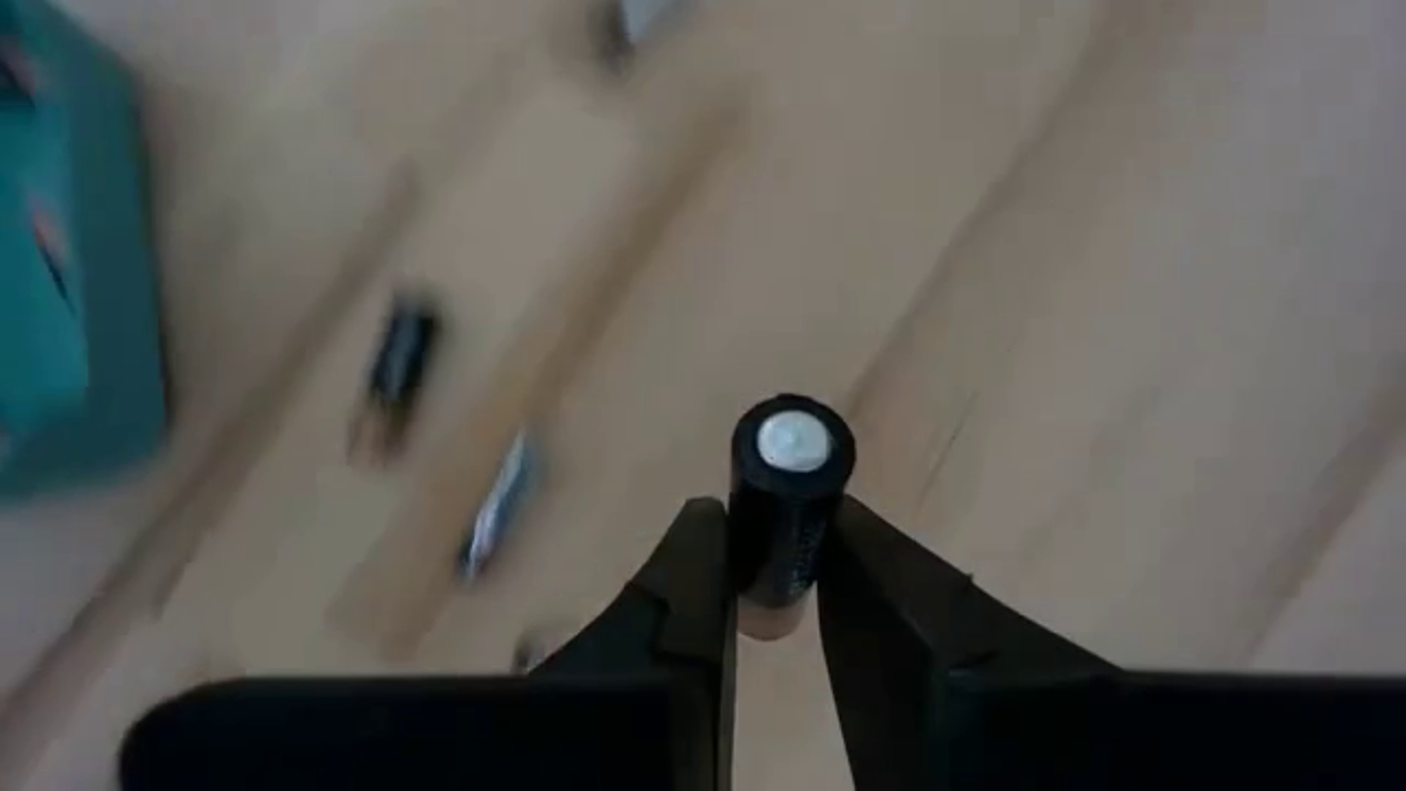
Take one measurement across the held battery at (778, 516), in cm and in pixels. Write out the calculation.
Actual size ~ 1.2 cm
Endpoints: (727, 513), (832, 521)
Size in the image = sqrt((832 - 727)**2 + (521 - 513)**2) = 105 px
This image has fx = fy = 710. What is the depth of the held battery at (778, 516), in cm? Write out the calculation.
Depth = focal length * actual size / size in the image = 710 * 1.2 / 105 = 8.1 cm
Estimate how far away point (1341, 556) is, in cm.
20.3
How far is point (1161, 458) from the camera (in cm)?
20.5
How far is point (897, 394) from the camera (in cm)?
20.8
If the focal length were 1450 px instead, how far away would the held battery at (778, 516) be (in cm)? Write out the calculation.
Depth = focal length * actual size / size in the image = 1450 * 1.2 / 105 = 16.6 cm
